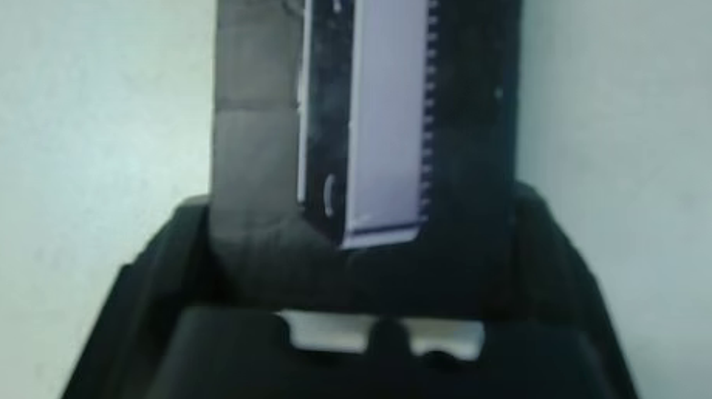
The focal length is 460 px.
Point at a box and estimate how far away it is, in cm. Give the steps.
Pixel: (367, 47)
Endpoints: (216, 78), (516, 89)
Size in pixels = sqrt((516 - 216)^2 + (89 - 78)^2) = 300 px
True size ≈ 5.8 cm
Depth = focal length * true size / size in pixels = 460 * 5.8 / 300 = 8.9 cm
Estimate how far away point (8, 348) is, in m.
0.127
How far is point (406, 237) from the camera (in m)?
0.086
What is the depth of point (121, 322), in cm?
7.3
